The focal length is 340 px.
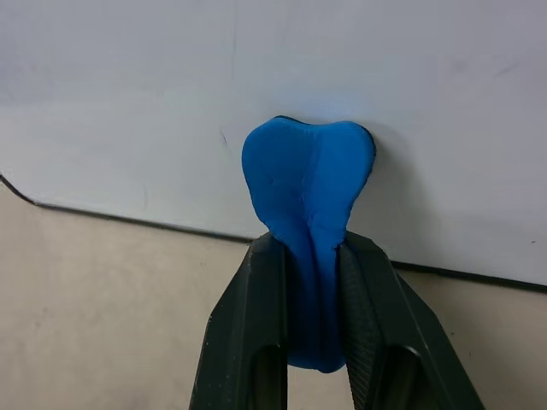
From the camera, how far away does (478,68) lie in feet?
0.236

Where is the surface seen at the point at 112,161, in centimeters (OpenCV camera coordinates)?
(-6.2, -1.7, 13.3)

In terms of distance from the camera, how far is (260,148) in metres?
0.090

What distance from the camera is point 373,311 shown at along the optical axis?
0.063m

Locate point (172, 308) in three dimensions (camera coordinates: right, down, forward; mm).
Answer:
(-41, 44, 143)

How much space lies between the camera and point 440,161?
90 millimetres

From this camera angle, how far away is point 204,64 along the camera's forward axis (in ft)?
0.298

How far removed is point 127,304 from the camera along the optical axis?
0.149 metres

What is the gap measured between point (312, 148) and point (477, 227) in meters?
0.058

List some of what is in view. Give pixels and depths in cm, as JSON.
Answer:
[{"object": "blue eraser", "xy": [307, 175], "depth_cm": 9.0}]

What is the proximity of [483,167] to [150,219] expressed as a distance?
0.135 meters

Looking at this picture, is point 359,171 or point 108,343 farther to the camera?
point 108,343

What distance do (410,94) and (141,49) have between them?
72 millimetres

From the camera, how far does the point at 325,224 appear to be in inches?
3.38

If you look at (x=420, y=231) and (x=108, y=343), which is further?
(x=108, y=343)

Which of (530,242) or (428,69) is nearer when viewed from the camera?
(428,69)

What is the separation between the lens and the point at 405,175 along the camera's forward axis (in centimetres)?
9.6

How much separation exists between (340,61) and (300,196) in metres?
0.035
